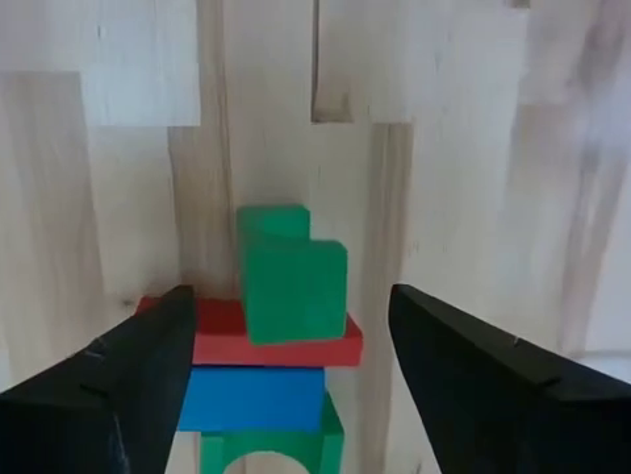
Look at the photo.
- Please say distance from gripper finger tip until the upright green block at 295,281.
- Approximately 0.6 in
